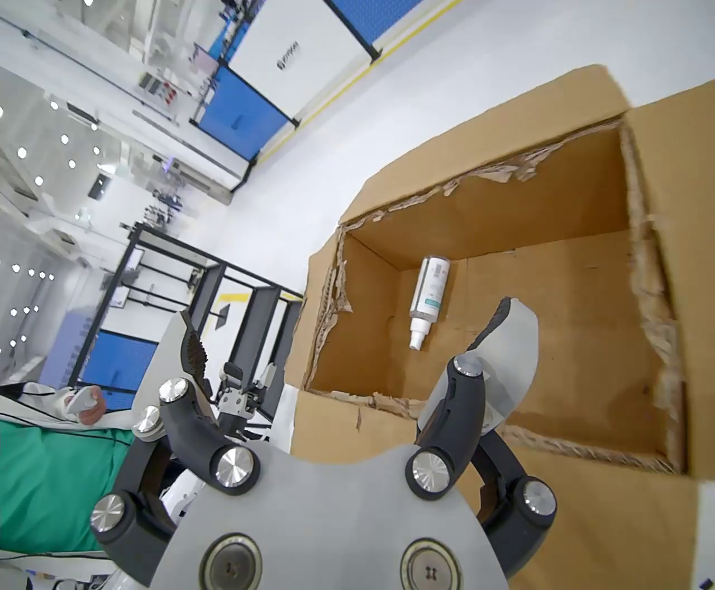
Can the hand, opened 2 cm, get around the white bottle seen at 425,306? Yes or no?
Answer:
No
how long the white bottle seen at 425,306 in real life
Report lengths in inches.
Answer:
5.5 in
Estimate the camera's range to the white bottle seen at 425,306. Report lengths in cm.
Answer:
37.5 cm
